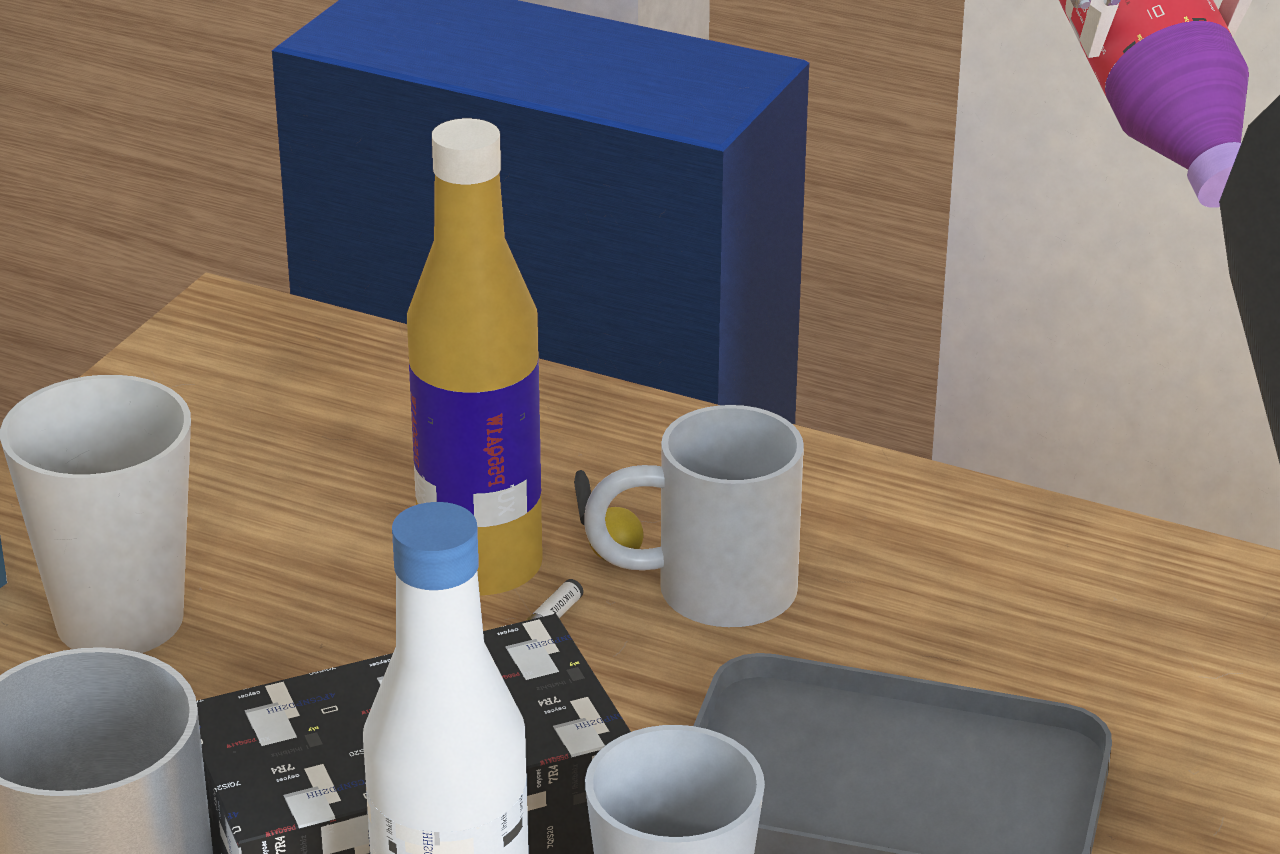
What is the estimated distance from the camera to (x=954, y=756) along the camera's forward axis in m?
1.242

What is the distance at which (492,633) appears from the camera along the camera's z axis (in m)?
1.217

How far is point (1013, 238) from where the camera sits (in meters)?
2.670

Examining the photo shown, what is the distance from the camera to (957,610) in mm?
1336

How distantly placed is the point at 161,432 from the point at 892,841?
38.7 cm

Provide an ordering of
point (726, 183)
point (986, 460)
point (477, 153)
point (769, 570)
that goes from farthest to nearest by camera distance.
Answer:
point (986, 460)
point (726, 183)
point (769, 570)
point (477, 153)

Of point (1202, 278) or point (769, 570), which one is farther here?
point (1202, 278)

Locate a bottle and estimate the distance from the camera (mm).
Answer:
(443, 706), 1013 mm

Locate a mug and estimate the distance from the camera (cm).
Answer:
[717, 522], 129.2 cm

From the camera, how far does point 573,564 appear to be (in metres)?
1.366

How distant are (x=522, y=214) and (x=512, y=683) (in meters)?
1.463

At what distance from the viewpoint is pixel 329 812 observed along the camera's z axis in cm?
112.0

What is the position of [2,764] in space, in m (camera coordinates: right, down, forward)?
(-0.255, 0.135, 1.128)

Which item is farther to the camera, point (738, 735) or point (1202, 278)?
point (1202, 278)

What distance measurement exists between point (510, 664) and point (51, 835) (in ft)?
0.725

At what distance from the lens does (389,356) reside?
152.5 centimetres

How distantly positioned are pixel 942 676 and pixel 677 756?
235 millimetres

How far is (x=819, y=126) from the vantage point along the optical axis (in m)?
3.809

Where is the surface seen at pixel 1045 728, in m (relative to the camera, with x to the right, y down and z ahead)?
(0.181, 0.135, 1.258)
